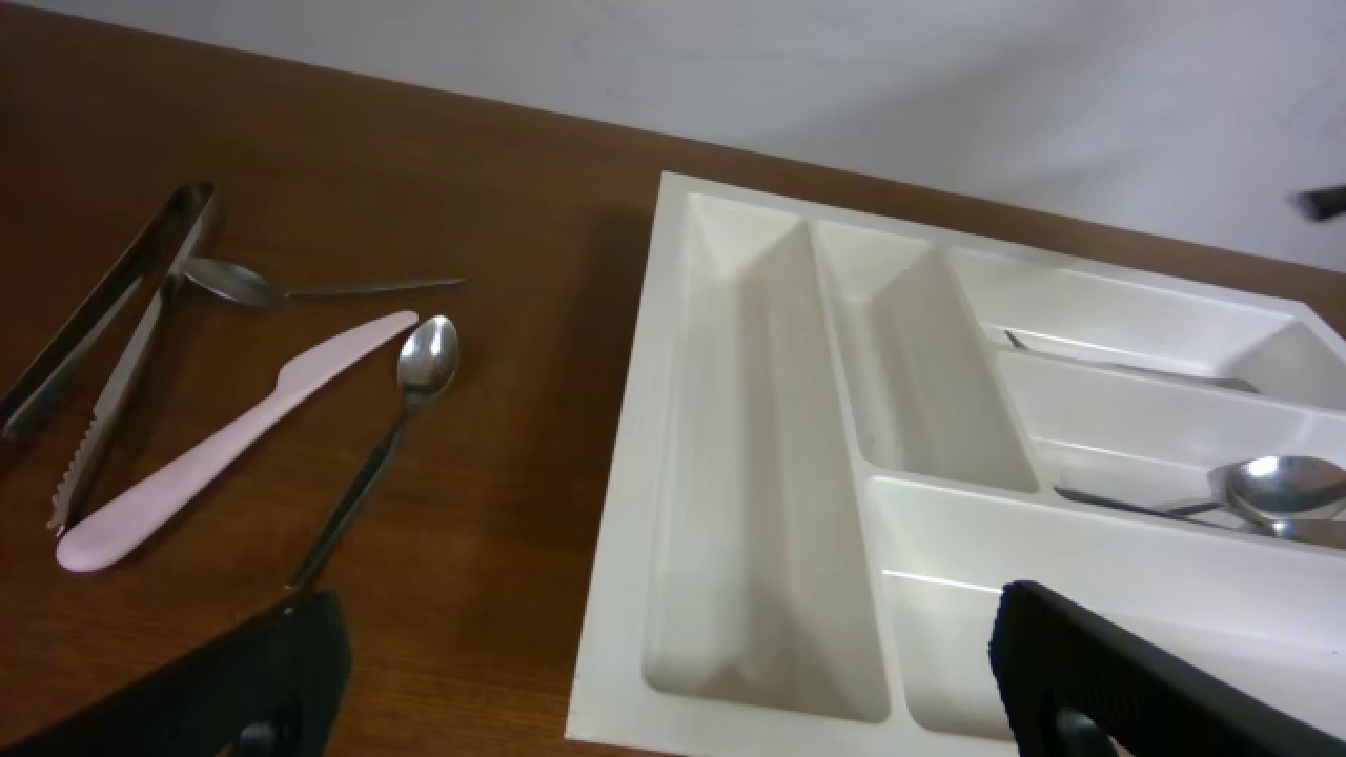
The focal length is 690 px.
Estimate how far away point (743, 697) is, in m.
0.24
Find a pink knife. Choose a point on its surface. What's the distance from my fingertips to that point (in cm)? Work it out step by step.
Where the fingertips would meet: pixel (668, 622), depth ≈ 9.5 cm
Pink knife: pixel (129, 518), depth ≈ 23.9 cm
Forward = object depth - fingertip depth = 23.9 - 9.5 = 14.4 cm
Right of the fingertips ≈ -19.2 cm
Down from the fingertips ≈ 1.5 cm
Distance = √(forward² + right² + down²) = √(14.4² + (-19.2)² + 1.5²) = 24.0 cm
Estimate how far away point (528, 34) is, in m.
0.54
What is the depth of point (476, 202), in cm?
45.2
